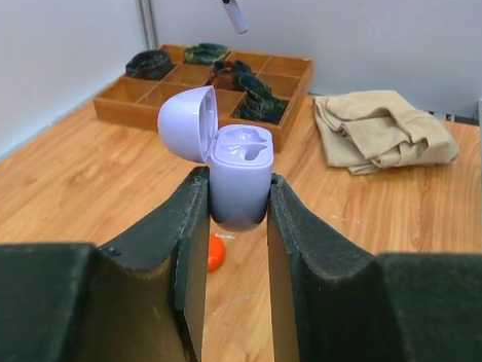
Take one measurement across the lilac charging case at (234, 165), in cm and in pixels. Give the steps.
Actual span ≈ 4.7 cm
Edges: (186, 90), (265, 212)
Span in pixels = √((265 − 186)² + (212 − 90)²) = 145 px
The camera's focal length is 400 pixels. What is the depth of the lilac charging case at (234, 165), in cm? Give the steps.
Depth = focal length × actual span ÷ span in pixels = 400 × 4.7 ÷ 145 = 13.0 cm
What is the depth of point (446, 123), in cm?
68.9
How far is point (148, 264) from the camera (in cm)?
6.5
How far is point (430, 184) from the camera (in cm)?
56.5
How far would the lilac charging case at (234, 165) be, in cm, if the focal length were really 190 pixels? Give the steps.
Depth = focal length × actual span ÷ span in pixels = 190 × 4.7 ÷ 145 = 6.2 cm
